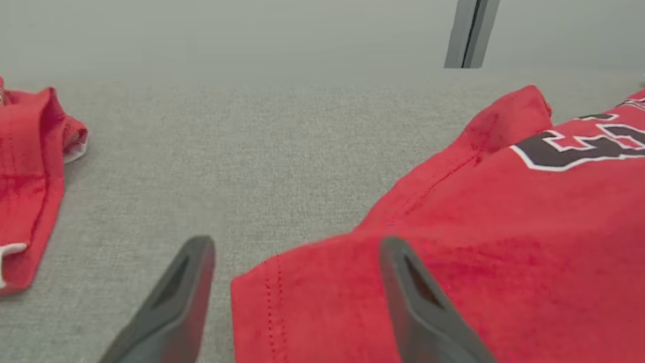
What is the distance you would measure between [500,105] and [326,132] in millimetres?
107

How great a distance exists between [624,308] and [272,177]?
0.173 metres

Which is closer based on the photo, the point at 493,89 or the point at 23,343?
the point at 23,343

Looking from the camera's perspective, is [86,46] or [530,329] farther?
[86,46]

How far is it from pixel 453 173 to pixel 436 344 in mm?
174

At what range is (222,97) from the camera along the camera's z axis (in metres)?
0.341

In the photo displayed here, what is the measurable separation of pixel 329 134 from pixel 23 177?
179 millimetres

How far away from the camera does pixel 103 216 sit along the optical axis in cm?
21.8

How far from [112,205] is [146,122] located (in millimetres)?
96

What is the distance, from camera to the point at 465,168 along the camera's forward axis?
0.784 feet

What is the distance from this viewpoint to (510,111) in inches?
9.79

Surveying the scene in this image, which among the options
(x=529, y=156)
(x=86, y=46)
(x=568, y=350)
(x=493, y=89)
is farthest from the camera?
(x=86, y=46)

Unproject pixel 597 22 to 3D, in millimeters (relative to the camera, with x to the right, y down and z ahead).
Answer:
(427, -246, 691)

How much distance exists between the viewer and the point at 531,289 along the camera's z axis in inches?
5.89

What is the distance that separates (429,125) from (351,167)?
7.9 cm

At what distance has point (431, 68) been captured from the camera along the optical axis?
0.723 metres

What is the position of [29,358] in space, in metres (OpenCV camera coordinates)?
(-0.113, 0.068, 0.155)

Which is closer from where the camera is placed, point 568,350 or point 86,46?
point 568,350

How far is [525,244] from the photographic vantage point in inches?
6.18

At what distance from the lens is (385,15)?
0.670 m

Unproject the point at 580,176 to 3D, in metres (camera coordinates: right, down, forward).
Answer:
(0.115, -0.002, 0.195)

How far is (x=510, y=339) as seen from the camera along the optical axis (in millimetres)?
142

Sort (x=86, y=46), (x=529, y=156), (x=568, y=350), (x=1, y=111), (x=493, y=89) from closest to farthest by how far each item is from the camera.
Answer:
1. (x=568, y=350)
2. (x=529, y=156)
3. (x=1, y=111)
4. (x=493, y=89)
5. (x=86, y=46)
